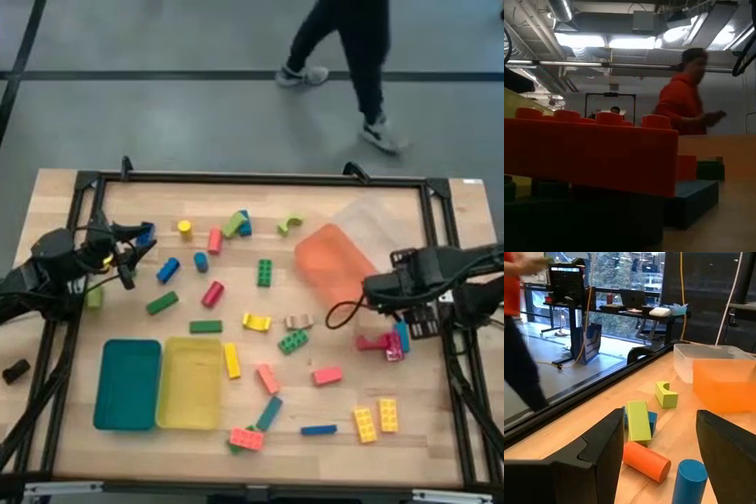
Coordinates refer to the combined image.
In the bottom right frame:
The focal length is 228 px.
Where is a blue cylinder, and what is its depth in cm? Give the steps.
Location: (689, 479)
Edge pixels: (676, 480), (705, 485)
Apparent size = sqrt((705 - 676)**2 + (485 - 480)**2) = 29 px
Real size ~ 2.7 cm
Distance from the camera = focal length * real size / apparent size = 228 * 2.7 / 29 = 21.2 cm
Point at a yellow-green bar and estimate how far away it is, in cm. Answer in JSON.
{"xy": [638, 420], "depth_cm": 32.7}
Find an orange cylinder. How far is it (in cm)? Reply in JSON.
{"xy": [646, 460], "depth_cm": 27.9}
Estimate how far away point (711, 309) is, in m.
3.019
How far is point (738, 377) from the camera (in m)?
0.548
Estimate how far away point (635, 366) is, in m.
0.609
